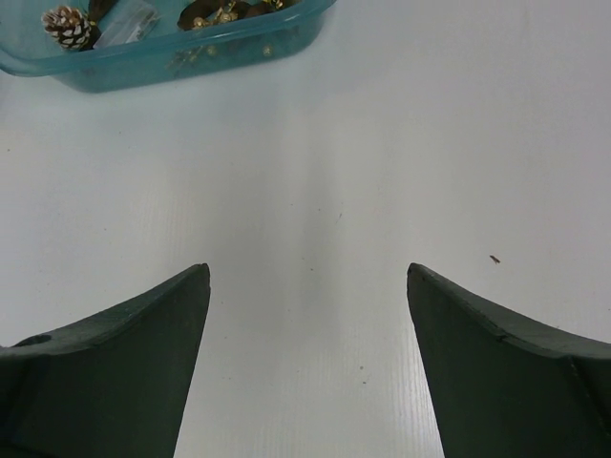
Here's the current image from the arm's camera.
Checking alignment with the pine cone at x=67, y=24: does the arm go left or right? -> left
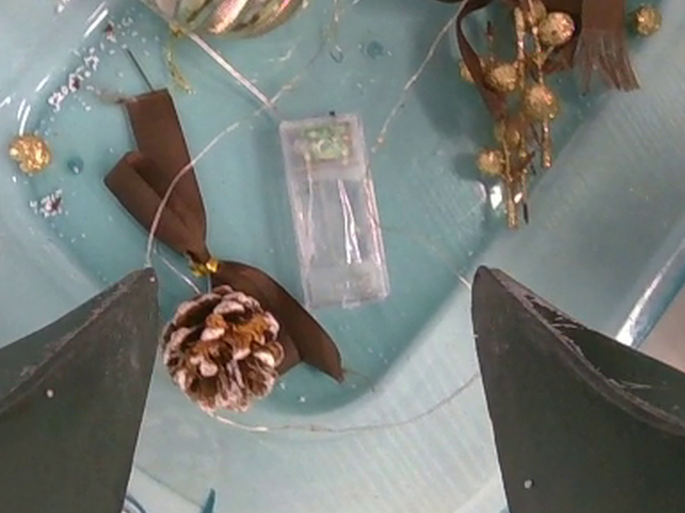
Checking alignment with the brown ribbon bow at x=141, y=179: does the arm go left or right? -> left
